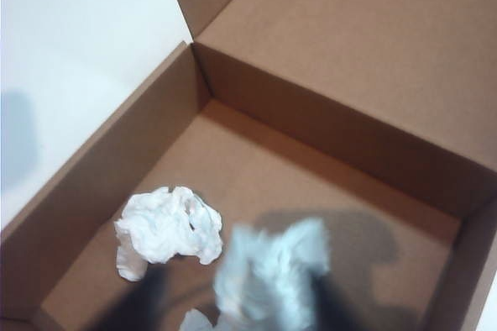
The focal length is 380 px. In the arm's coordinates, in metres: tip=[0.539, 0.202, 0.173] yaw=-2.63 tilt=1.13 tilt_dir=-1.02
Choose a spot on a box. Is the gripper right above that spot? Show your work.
Box: at (353, 86)
Going straight down, the gripper lands: below the picture
Offset right in the picture ≈ 0.046 m
Offset up in the picture ≈ 0.114 m
Picture right, in the arm's axes = (cos(yaw), sin(yaw)) = (cos(-2.63), sin(-2.63)) = (-0.872, -0.490)
Picture up, in the arm's axes = (-sin(yaw), cos(yaw)) = (0.490, -0.872)
Move = offset right × picture right + offset up × picture up = 0.046 × (-0.872, -0.490) + 0.114 × (0.490, -0.872) = (0.016, -0.122) m
Goal = tip + move = (0.539, 0.202) + (0.016, -0.122) = (0.555, 0.080) m
Length of the move = √(0.016² + (-0.122)²) = 0.123 m
Lined up (within 0.02 m)? 0.123 ≥ 0.02, so no
